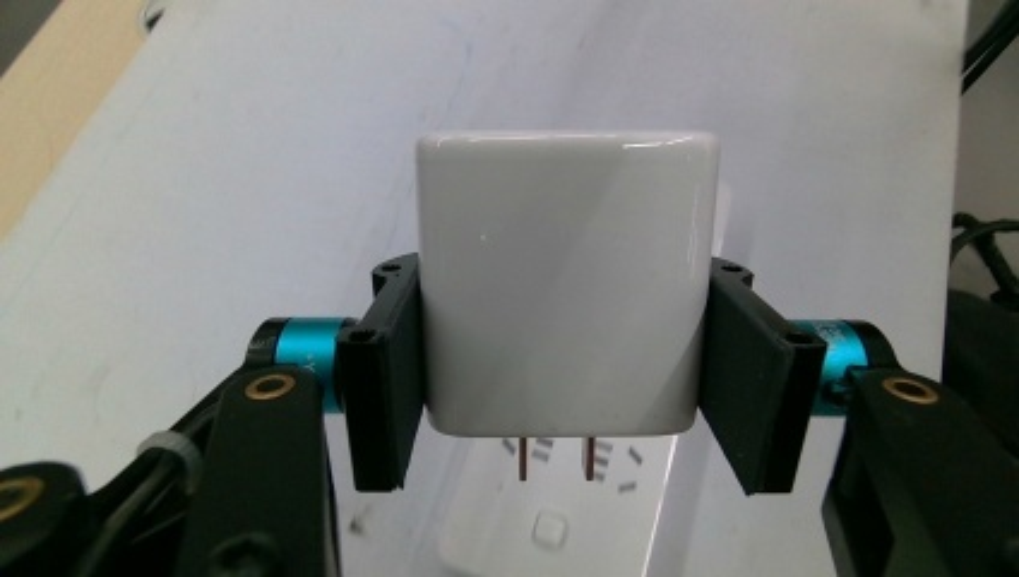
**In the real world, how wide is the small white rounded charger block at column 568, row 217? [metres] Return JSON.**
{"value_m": 0.052}

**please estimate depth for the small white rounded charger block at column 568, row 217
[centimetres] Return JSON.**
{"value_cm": 9.0}

